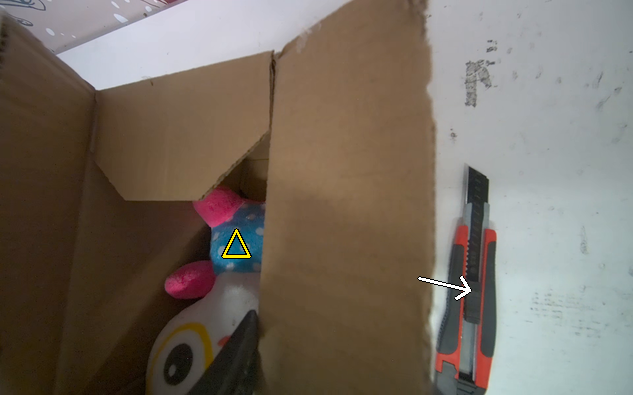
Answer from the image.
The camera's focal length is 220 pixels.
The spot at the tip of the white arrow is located 16.7 cm from the end effector's fingertips.
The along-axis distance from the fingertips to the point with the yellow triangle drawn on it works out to 8.7 cm.
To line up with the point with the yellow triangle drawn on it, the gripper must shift left.
